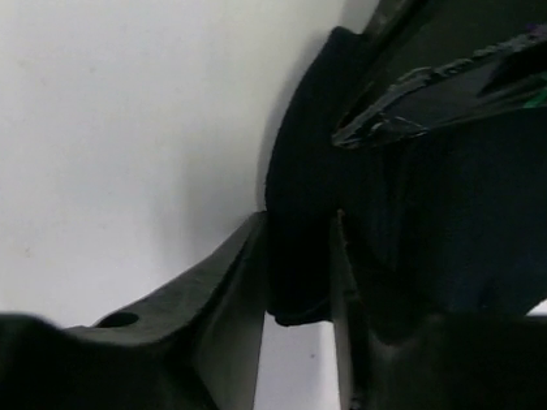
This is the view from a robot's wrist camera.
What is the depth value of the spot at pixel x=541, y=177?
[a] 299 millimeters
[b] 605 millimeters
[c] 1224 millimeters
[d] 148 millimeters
d
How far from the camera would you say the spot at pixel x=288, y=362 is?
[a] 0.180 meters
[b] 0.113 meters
a
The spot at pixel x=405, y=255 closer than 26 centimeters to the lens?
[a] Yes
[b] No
a
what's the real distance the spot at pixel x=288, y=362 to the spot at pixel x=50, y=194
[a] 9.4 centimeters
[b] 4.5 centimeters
a
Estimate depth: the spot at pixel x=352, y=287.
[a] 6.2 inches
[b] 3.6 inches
b
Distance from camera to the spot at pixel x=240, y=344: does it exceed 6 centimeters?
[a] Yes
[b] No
a
